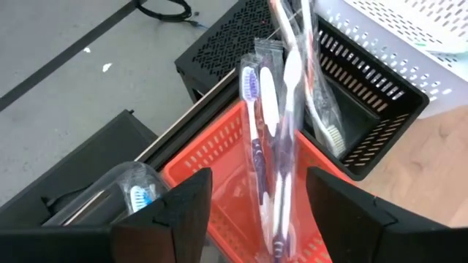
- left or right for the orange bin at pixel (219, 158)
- Should be left.
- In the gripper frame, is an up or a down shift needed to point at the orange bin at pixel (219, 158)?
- Shift down.
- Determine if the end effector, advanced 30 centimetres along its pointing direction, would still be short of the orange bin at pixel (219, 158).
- No.
